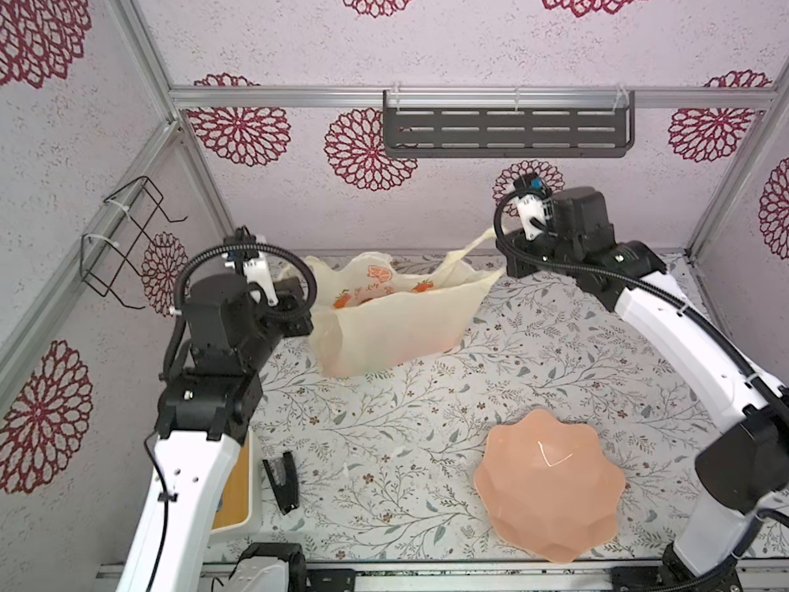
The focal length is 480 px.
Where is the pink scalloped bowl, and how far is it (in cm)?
(538, 468), 89.1 cm
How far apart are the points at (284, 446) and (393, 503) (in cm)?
23.8
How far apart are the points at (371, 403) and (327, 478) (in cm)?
16.4
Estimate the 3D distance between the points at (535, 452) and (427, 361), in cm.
29.7
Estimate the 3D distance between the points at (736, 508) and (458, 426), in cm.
52.4
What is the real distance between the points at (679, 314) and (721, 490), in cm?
18.9
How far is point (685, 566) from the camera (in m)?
0.656
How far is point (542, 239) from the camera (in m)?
0.694
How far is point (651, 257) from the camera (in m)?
0.580
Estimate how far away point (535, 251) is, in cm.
69.8
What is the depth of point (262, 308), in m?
0.596
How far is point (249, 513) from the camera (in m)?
0.783
